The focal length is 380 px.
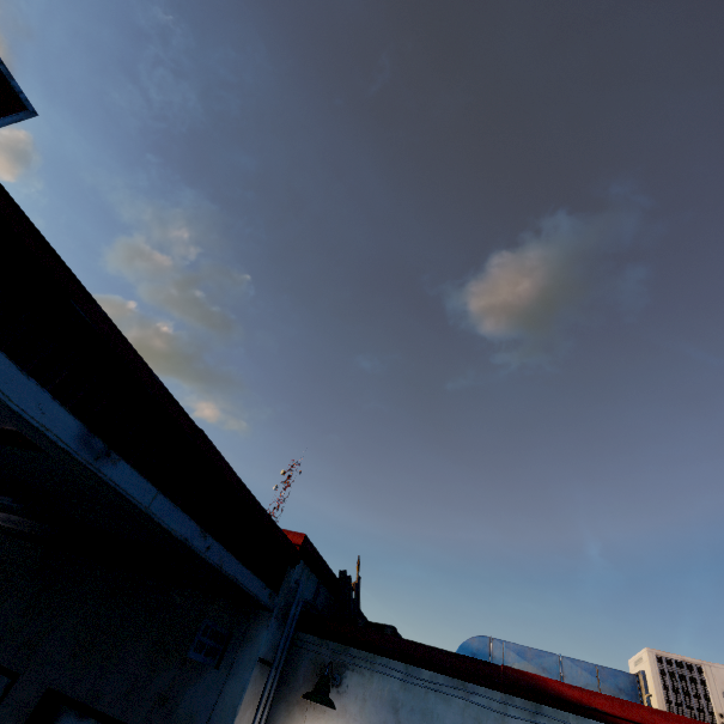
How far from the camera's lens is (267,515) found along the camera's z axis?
481cm

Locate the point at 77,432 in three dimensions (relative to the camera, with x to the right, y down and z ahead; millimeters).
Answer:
(-1961, 491, 2648)

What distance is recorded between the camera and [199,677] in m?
4.85

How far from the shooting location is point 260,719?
15.9 feet

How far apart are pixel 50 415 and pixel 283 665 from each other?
16.7 feet

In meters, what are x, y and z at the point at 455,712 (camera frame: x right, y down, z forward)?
(1.16, 4.37, 4.80)

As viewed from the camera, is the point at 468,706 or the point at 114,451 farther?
the point at 468,706

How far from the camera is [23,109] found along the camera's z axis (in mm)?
3984

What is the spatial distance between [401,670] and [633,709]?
2713 mm

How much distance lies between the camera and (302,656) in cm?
555

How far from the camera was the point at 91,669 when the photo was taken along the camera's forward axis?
17.0ft

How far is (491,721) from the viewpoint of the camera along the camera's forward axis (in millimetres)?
4681

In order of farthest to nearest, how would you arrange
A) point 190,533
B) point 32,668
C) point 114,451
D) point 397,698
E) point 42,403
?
1. point 32,668
2. point 397,698
3. point 190,533
4. point 114,451
5. point 42,403

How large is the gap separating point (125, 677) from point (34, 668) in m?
1.48

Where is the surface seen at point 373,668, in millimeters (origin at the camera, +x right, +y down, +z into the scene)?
(167, 4203, 5280)

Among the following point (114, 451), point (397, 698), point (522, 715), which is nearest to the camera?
point (114, 451)

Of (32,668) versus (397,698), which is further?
(32,668)

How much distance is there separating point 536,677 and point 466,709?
0.96 m

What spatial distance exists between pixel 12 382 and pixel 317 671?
5426 millimetres

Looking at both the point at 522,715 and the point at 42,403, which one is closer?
the point at 42,403

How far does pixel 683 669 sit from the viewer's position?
5.32 metres

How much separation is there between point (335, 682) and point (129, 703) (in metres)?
2.57

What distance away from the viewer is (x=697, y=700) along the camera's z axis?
5.10 m
